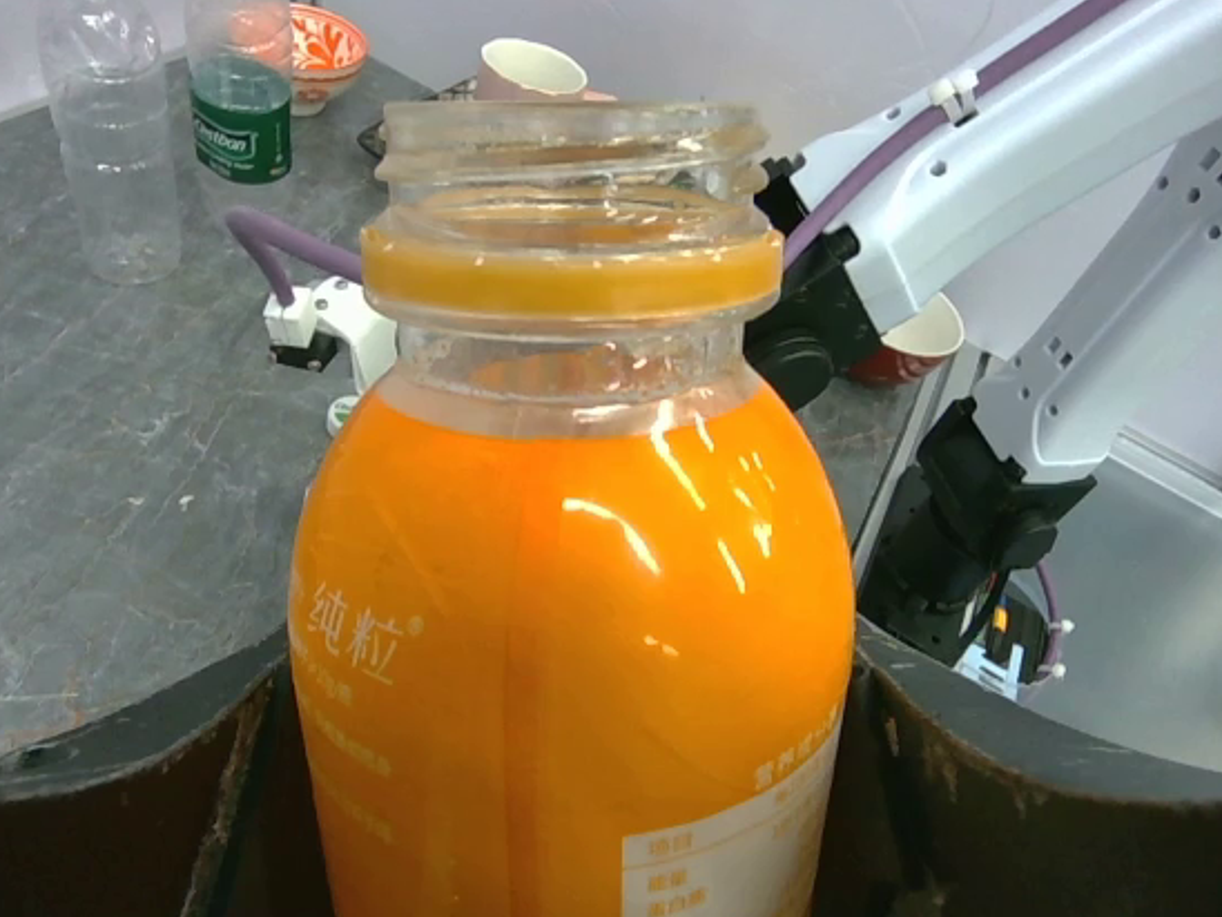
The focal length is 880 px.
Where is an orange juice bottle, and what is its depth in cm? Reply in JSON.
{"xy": [571, 601], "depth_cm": 7.0}
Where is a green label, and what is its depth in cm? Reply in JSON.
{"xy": [246, 146], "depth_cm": 57.5}
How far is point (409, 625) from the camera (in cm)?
7.4
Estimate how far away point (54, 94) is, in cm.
48.9
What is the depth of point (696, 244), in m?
0.073
